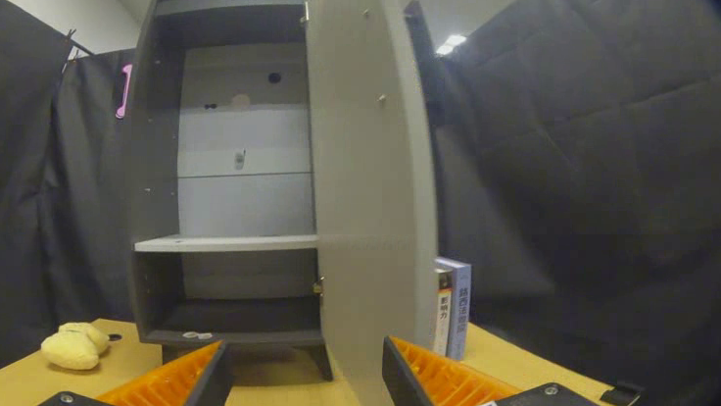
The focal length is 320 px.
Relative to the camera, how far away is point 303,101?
2.720ft

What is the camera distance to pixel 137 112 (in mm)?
461

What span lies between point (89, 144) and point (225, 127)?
1.922 feet

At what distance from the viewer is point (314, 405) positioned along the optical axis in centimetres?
44.1

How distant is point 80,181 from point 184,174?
48.2 cm

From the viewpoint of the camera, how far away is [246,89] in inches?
31.16

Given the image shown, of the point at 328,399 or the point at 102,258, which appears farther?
the point at 102,258

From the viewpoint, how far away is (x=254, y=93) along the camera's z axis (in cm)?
79.6

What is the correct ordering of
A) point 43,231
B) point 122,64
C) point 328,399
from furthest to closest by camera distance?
point 122,64 > point 43,231 > point 328,399

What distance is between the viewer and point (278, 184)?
792 millimetres

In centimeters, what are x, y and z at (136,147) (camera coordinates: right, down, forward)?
(-39.9, -11.9, 47.0)

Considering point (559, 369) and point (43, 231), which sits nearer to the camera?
point (559, 369)

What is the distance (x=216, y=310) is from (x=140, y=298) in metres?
0.217

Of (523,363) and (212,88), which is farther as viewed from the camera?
(212,88)

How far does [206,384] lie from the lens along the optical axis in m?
0.103

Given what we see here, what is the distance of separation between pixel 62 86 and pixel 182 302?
1083 mm

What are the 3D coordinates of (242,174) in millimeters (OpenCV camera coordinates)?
(-296, -85, 770)

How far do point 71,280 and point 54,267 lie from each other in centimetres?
8.0

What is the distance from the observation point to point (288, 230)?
31.10 inches

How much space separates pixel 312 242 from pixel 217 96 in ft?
1.839

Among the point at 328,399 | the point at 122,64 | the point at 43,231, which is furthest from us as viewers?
the point at 122,64

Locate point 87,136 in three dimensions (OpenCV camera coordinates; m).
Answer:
(-0.946, -0.281, 0.808)

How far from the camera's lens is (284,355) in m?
0.644
